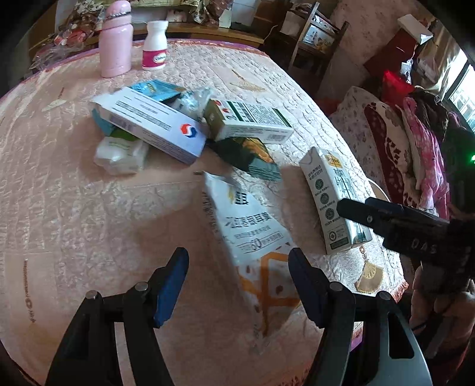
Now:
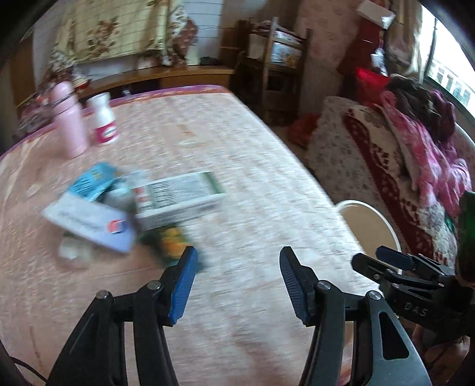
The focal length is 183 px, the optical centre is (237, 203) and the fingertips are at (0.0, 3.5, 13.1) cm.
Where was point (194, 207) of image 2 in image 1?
[269, 132]
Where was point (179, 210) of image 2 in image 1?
[258, 128]
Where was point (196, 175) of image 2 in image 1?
[266, 107]
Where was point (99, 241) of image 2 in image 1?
[167, 140]
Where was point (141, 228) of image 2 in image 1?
[215, 137]
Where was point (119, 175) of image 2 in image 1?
[181, 91]
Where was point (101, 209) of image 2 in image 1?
[170, 110]
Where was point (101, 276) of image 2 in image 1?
[151, 185]
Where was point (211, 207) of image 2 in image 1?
[279, 138]
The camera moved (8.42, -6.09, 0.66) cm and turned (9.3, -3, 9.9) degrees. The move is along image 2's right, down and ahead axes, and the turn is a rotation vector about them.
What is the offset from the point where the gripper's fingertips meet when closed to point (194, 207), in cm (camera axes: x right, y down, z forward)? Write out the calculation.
Same point in image 1: (269, 132)
Lens distortion: small
Without the rotation = (269, 132) rotated by (-9.3, 3, -9.9) degrees = (267, 159)
Shift in x = 267 − 194 = 73 px
Pixels from centre = 267 − 237 = 30 px
Depth = (focal length × move right − pixels from centre × move ahead) / shift = (183 × 8.42 − 30 × 0.66) / 73 = (1540.86 − 19.8) / 73 = 1521.06 / 73 = 20.8 cm
Right of the camera = (x − centre x) × depth / focal length = (194 − 237) × 20.8 / 183 = -4.9 cm
Down from the camera = (y − centre y) × depth / focal length = (207 − 203) × 20.8 / 183 = 0.5 cm
From the fingertips = (right, down, depth) − fingertips = (-4.9, 0.5, 20.8) − (0.0, 3.5, 13.1) = (-4.9, -3.0, 7.7) cm
Is that point where the fingertips would close? no
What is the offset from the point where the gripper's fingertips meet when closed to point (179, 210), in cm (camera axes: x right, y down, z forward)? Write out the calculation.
Same point in image 1: (258, 128)
Lens distortion: small
Without the rotation = (258, 128) rotated by (-9.3, 3, -9.9) degrees = (256, 157)
Shift in x = 256 − 179 = 77 px
Pixels from centre = 256 − 237 = 19 px
Depth = (focal length × move right − pixels from centre × move ahead) / shift = (183 × 8.42 − 19 × 0.66) / 77 = (1540.86 − 12.54) / 77 = 1528.32 / 77 = 19.8 cm
Right of the camera ≈ -6.5 cm
Down from the camera ≈ 0.7 cm
From the fingertips = (right, down, depth) − fingertips = (-6.5, 0.7, 19.8) − (0.0, 3.5, 13.1) = (-6.5, -2.8, 6.7) cm
Is that point where the fingertips would close? no
